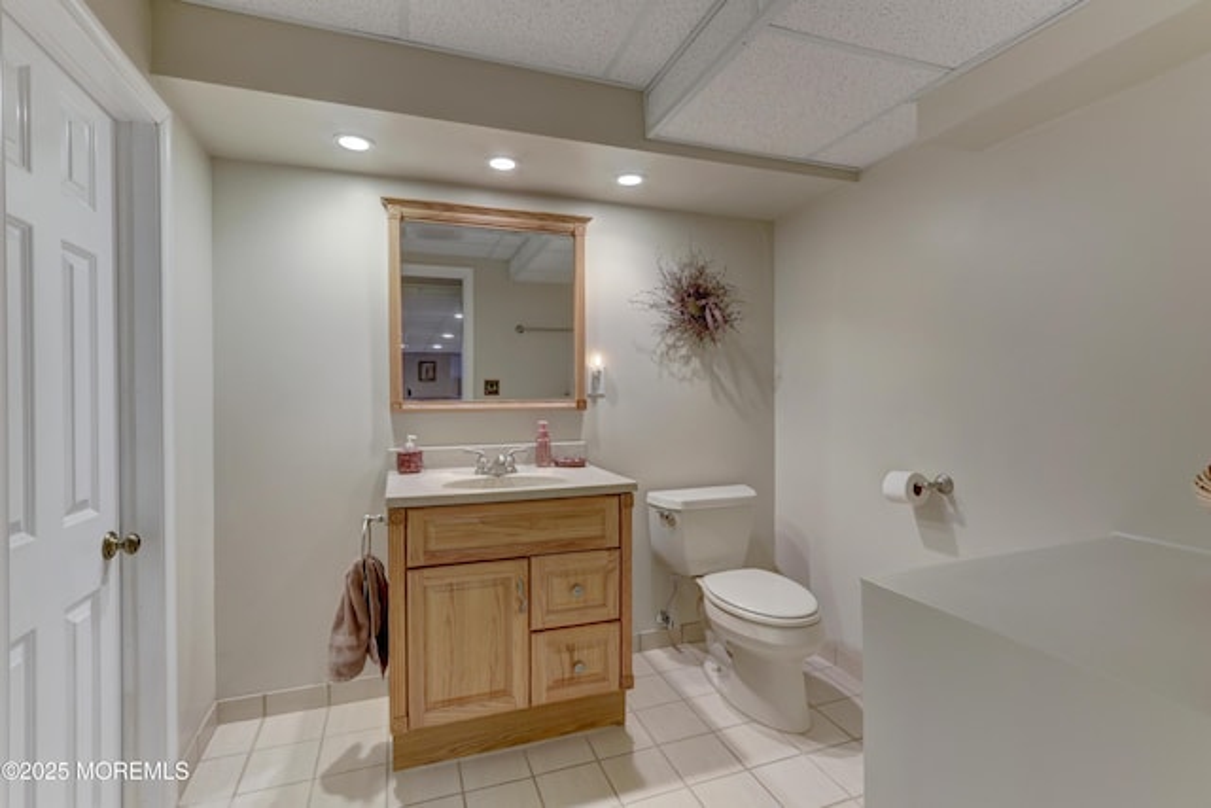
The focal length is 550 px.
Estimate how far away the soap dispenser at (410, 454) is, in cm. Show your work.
Edges: (409, 434), (409, 474)
True size ≈ 15.3 cm
Size in pixels = 474 - 434 = 40 px
Distance from the camera = focal length × true size / size in pixels = 550 × 15.3 / 40 = 210.4 cm
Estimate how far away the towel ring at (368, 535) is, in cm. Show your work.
Edges: (375, 513), (368, 556)
True size ≈ 14.5 cm
Size in pixels = √((375 - 368)² + (556 - 513)²) = 44 px
Distance from the camera = focal length × true size / size in pixels = 550 × 14.5 / 44 = 181.2 cm
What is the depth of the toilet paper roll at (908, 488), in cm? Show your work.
Edges: (881, 490), (929, 490)
True size ≈ 16.9 cm
Size in pixels = 929 - 881 = 48 px
Distance from the camera = focal length × true size / size in pixels = 550 × 16.9 / 48 = 193.6 cm
